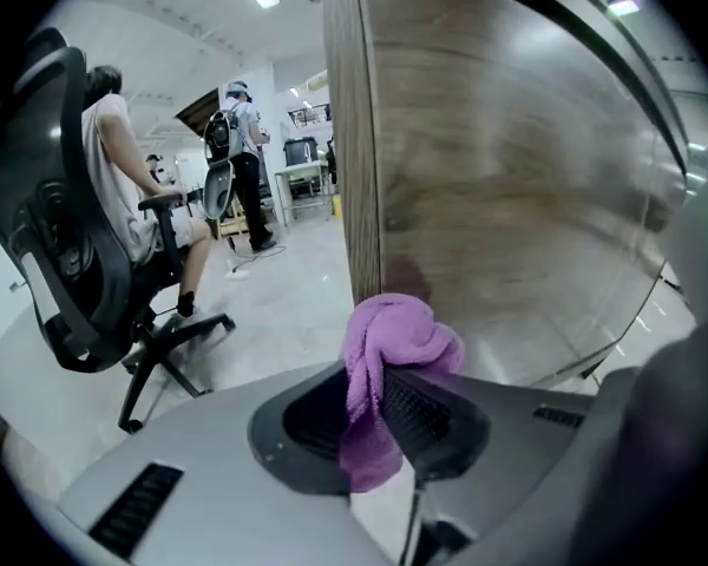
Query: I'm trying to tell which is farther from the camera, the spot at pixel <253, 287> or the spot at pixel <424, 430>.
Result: spot at pixel <253, 287>
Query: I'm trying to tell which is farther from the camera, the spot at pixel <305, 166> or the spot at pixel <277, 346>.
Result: spot at pixel <305, 166>
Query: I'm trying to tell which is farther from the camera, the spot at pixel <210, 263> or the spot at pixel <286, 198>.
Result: spot at pixel <286, 198>
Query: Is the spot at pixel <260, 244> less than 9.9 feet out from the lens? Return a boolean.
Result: true
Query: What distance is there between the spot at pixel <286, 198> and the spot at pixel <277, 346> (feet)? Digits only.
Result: 7.6
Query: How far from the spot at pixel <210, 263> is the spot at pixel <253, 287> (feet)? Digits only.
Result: 3.1
